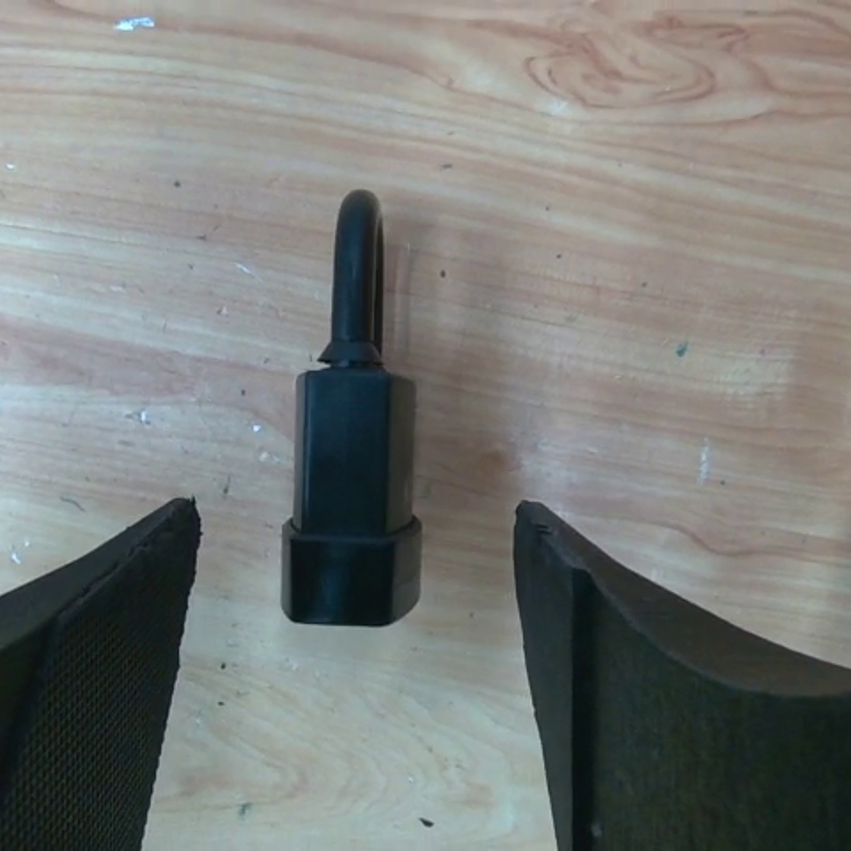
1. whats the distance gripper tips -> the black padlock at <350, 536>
0.7 cm
